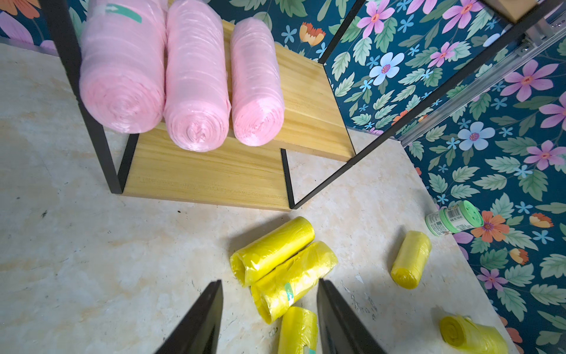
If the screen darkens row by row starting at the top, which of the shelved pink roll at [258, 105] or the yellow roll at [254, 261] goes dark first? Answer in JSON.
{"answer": "the shelved pink roll"}

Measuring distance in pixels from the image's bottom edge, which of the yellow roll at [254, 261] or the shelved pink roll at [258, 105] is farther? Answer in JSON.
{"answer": "the shelved pink roll"}

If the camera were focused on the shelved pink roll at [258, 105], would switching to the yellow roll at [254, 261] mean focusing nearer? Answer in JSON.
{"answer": "no"}

